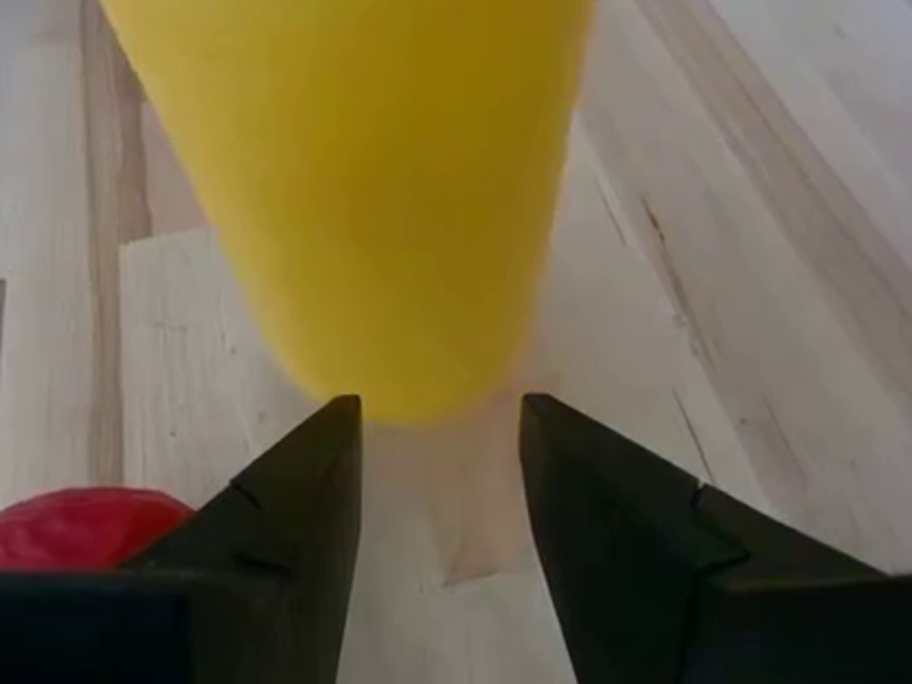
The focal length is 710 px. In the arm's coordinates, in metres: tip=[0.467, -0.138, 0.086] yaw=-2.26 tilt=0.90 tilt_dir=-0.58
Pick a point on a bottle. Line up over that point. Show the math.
Bottle: at (354, 27)
Where the gripper would land: (468, 551)
Gap right in the image ~ -0.007 m
Gap up in the image ~ 0.033 m
Image right, in the arm's axes = (cos(yaw), sin(yaw)) = (cos(-2.26), sin(-2.26)) = (-0.636, -0.772)
Image up, in the arm's axes = (-sin(yaw), cos(yaw)) = (0.772, -0.636)
Move = gap right * image right + gap up * image up = -0.007 * (-0.636, -0.772) + 0.033 * (0.772, -0.636) = (0.030, -0.016) m
Goal = tip + move = (0.467, -0.138) + (0.030, -0.016) = (0.497, -0.154) m
Distance to move = sqrt(0.030**2 + (-0.016)**2) = 0.034 m
Lined up already (within 0.02 m)? 0.034 >= 0.02, so no
